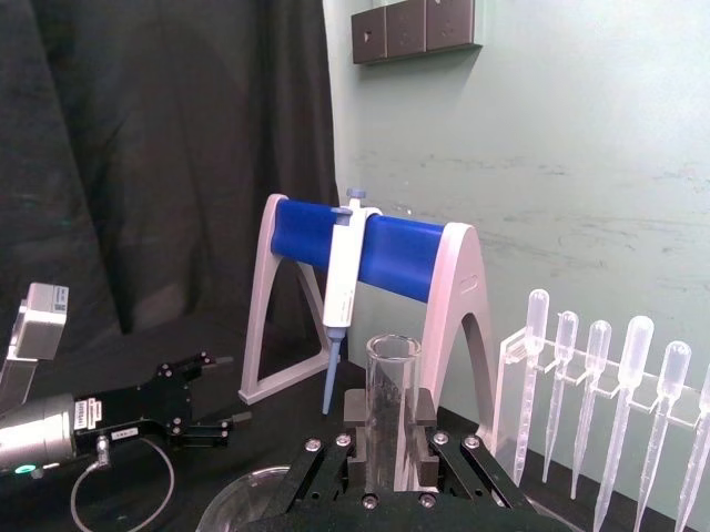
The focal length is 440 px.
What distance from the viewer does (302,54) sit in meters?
0.857

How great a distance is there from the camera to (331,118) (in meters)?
0.940

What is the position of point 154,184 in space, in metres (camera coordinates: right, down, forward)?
(-0.358, -0.148, 0.779)

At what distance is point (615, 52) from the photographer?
1.919 ft

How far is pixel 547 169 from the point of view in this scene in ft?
2.252

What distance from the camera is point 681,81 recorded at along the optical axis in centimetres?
54.5

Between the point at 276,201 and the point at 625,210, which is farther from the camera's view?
the point at 625,210

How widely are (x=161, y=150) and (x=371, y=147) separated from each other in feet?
1.346

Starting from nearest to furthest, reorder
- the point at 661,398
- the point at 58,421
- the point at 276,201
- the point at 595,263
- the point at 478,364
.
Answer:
the point at 661,398 < the point at 58,421 < the point at 478,364 < the point at 276,201 < the point at 595,263

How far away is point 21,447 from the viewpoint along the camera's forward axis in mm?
348

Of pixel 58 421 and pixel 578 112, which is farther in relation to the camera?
pixel 578 112

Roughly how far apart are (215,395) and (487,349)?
389 millimetres

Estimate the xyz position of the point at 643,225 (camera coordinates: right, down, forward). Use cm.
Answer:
(41.1, -5.9, 61.4)

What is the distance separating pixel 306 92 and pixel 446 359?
2.273ft

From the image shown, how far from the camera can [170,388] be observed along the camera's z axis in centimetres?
42.9

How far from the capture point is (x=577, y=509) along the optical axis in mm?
421

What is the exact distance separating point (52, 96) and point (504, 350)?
2.356ft

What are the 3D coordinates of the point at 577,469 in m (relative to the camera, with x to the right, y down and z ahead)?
(0.177, 0.161, 0.343)

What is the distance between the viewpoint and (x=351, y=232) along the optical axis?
42.1 centimetres

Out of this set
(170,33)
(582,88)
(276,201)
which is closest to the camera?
(276,201)

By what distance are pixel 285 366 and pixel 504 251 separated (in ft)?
1.396

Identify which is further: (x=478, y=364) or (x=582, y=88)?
(x=582, y=88)

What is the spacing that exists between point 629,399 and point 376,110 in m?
0.729
